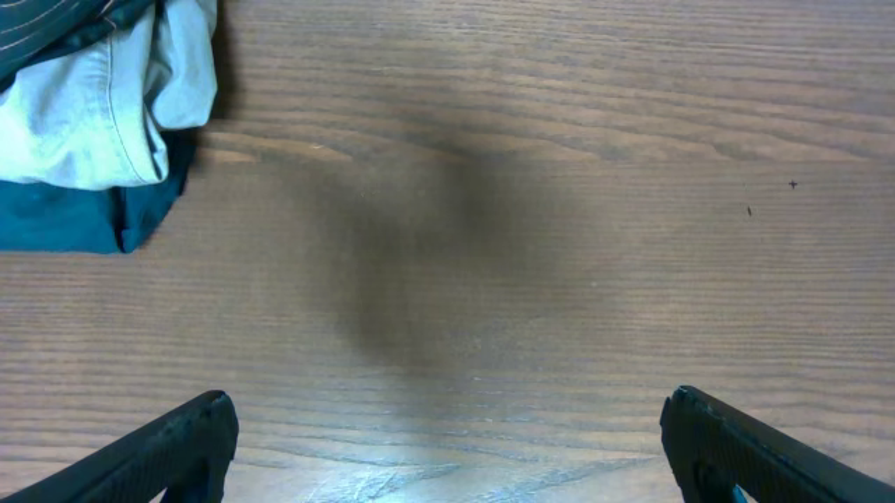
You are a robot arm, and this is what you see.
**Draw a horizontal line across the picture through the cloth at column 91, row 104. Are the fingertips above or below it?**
Below.

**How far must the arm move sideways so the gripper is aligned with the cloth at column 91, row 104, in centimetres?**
Left: 17.8 centimetres.

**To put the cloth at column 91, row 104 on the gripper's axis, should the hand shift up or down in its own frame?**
Up.

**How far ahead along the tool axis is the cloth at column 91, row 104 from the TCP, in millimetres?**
About 161 millimetres.

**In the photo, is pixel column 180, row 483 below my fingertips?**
Yes.

